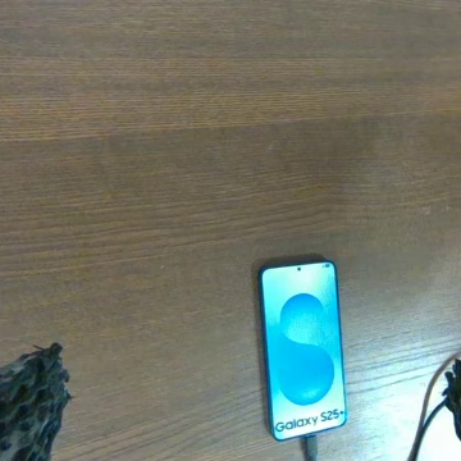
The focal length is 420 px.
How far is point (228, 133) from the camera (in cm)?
37.1
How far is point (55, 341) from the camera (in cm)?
32.2
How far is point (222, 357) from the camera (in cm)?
36.4
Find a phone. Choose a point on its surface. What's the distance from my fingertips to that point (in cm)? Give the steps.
Where the fingertips would meet: pixel (261, 378), depth ≈ 9.5 cm
Phone: pixel (297, 287), depth ≈ 37.8 cm
Forward = object depth − fingertip depth = 37.8 − 9.5 = 28.3 cm
Right of the fingertips ≈ 3.0 cm
Down from the fingertips ≈ 1.7 cm
Distance = √(forward² + right² + down²) = √(28.3² + 3.0² + 1.7²) = 28.5 cm
